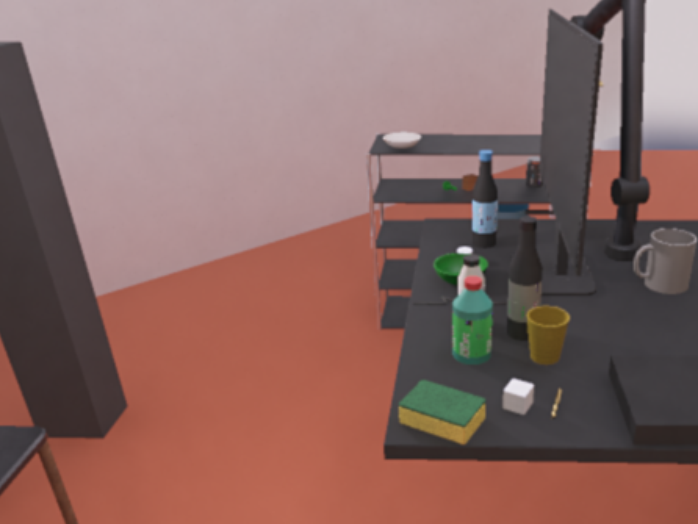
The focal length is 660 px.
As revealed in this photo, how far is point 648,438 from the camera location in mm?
904

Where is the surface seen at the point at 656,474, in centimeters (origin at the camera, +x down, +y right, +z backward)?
(68.6, 99.2, -197.9)

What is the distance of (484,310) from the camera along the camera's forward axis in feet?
3.623

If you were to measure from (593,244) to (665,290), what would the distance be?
28.3 centimetres

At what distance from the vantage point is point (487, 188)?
1.542 metres

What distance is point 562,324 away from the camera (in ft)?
3.546

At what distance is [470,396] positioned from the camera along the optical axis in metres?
1.001

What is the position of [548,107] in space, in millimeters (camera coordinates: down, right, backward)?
(-354, 460, -1490)

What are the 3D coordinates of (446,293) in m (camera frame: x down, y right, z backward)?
(0.067, 0.214, -1.400)

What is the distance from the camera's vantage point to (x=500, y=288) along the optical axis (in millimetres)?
1401

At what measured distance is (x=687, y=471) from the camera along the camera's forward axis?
1.975 metres

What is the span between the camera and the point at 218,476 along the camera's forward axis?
220.8 cm

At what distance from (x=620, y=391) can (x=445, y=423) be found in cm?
29.1

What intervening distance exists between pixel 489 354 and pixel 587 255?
52.0 cm

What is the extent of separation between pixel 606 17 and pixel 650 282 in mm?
615

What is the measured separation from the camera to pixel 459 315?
3.668 ft
